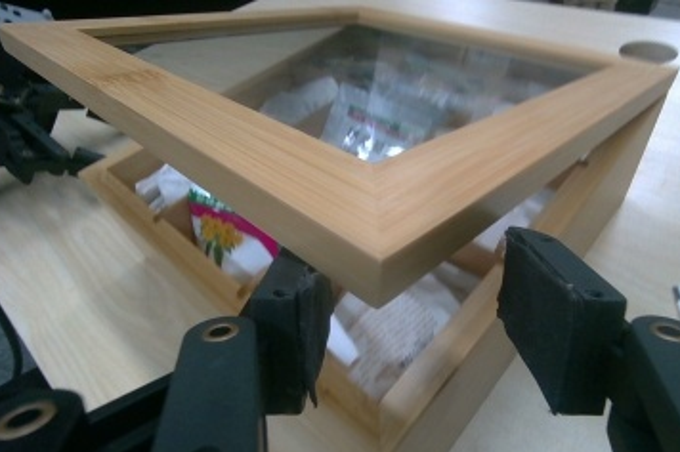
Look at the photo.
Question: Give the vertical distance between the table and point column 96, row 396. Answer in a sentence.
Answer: Point column 96, row 396 is 0.0 cm above the table.

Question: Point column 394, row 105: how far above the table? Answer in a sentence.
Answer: Relative to the table, the height of point column 394, row 105 is 7.9 cm.

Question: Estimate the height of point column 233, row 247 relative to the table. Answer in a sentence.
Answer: Measured up from the table, point column 233, row 247 is at 5.8 cm.

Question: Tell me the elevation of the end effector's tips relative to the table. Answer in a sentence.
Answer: To bring its tips level with the table, the hand must descend 11.2 cm.

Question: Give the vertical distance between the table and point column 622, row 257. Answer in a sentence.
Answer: Point column 622, row 257 is 0.0 cm above the table.

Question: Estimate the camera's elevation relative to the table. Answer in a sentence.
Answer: The lens's height over the table is 19.9 cm.

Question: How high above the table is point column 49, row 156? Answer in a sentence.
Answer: Point column 49, row 156 is 4.7 cm above the table.

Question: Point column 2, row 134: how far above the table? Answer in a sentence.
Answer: Relative to the table, the height of point column 2, row 134 is 6.7 cm.

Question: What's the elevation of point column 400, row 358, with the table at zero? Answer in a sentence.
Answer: Relative to the table, the height of point column 400, row 358 is 4.5 cm.

